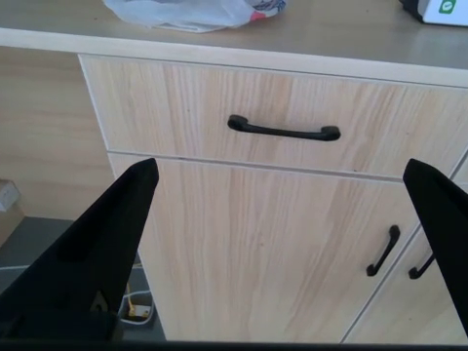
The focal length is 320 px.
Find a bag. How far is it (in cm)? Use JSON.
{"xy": [198, 16], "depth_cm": 31.4}
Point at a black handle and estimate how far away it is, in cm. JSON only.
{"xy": [239, 125], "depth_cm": 35.9}
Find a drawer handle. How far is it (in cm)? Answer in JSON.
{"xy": [414, 272], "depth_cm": 55.8}
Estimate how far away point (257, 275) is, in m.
0.613
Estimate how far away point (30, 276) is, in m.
0.070
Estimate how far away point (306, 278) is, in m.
0.608
